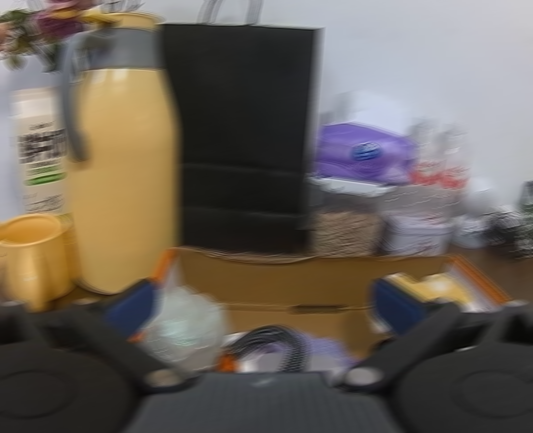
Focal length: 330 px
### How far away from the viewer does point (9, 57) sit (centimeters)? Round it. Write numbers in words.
Thirty-two centimetres.

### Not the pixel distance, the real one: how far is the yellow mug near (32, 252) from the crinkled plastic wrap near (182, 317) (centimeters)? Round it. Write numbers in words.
Twenty centimetres.

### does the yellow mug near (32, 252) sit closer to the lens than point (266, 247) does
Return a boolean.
True

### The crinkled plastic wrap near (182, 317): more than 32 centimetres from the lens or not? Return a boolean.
False

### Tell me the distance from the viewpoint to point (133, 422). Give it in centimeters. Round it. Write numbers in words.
Five centimetres.

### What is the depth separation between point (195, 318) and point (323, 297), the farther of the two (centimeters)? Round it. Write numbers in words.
Sixteen centimetres.

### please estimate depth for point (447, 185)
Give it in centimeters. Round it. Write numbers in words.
Fifty-four centimetres.

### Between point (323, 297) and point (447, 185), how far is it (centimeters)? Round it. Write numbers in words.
Thirty-five centimetres.

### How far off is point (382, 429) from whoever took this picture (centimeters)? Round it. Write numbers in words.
Five centimetres.

